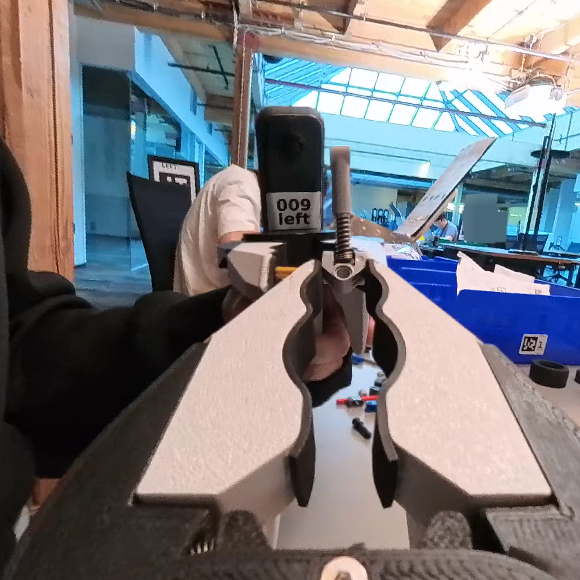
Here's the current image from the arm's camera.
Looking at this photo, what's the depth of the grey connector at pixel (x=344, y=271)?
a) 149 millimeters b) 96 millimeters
a)
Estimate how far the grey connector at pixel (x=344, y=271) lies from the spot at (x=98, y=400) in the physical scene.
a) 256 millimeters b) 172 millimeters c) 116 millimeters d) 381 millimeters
a)
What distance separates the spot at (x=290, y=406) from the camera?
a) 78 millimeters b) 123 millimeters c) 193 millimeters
a)
